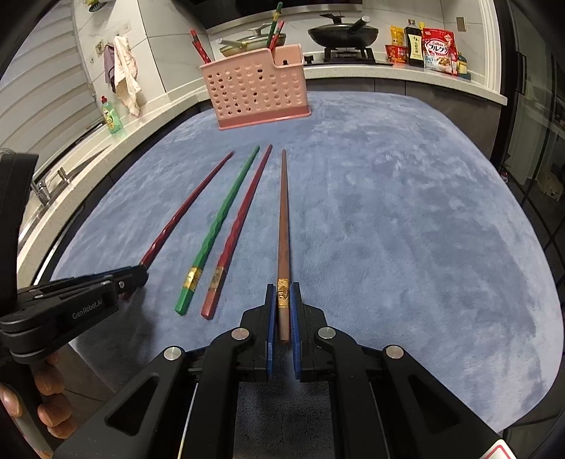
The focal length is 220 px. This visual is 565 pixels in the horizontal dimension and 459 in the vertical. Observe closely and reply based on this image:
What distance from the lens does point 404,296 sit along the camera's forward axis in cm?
12.4

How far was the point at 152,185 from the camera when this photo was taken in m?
0.290

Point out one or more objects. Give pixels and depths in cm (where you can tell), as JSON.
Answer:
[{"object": "brown chopstick", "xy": [283, 219], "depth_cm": 18.2}, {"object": "blue plush mat", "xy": [405, 211], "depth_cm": 17.1}, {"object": "black pan", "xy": [342, 34]}, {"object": "sink tap", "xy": [42, 186]}, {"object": "pink perforated utensil basket", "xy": [254, 88], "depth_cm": 32.4}, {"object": "hanging cloth", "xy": [125, 73]}]

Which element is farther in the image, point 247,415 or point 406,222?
point 406,222

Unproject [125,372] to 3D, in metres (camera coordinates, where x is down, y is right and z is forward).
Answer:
(0.106, -0.124, 0.112)

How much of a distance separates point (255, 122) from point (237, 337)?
0.395 meters

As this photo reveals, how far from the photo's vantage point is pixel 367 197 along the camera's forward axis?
0.623 ft

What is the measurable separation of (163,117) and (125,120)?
0.503 meters

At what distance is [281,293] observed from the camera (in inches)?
4.98

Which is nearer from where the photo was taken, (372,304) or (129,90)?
(372,304)

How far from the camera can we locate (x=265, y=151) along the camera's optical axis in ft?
0.920

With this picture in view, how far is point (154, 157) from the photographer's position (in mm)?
382

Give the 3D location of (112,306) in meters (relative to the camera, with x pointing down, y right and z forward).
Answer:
(0.041, -0.103, 0.097)

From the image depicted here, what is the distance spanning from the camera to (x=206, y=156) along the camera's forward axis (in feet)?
1.020

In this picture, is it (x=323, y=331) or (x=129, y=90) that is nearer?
(x=323, y=331)

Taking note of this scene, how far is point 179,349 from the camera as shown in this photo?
2.44 inches

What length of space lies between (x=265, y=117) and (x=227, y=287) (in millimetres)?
338

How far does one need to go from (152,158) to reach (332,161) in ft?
1.243
